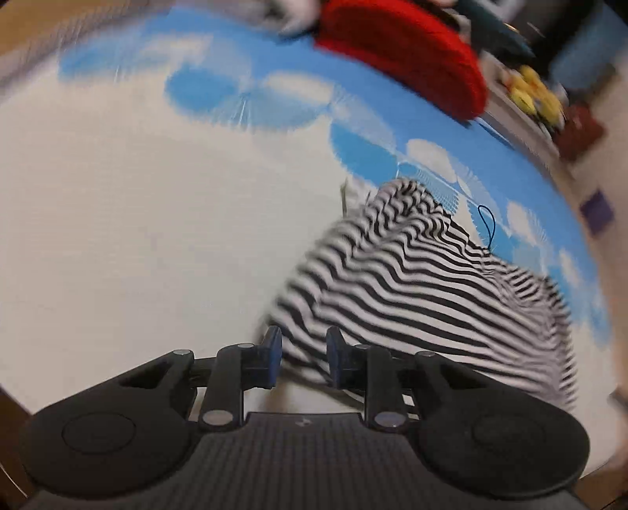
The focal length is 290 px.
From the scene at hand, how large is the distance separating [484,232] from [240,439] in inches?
22.18

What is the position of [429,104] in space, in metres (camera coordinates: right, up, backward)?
(0.380, 0.496, -0.756)

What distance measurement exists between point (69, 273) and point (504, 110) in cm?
167.8

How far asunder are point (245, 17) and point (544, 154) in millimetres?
1608

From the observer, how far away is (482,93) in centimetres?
67.0

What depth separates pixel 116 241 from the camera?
23.0 cm

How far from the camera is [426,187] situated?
47.1 cm

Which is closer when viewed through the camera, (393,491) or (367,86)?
(393,491)

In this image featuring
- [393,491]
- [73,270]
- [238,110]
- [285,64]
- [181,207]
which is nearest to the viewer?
[393,491]

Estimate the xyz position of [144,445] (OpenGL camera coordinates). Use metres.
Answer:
(-0.034, -0.038, -0.045)

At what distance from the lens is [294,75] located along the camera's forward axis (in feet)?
1.69

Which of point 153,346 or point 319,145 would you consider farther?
point 319,145

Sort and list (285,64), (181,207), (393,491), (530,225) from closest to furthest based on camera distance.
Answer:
(393,491), (181,207), (285,64), (530,225)

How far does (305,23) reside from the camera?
61.6 cm

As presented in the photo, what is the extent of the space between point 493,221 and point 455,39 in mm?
563

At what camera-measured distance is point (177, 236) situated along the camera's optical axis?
25.7 cm

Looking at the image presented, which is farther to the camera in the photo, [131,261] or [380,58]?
[380,58]

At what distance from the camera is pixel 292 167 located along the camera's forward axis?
1.190ft

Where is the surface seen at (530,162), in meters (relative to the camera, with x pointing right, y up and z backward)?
(1.042, 0.473, -1.008)

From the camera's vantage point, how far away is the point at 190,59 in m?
0.43

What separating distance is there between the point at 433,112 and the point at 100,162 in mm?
838

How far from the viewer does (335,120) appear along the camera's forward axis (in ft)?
1.53

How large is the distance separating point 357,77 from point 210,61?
381 millimetres
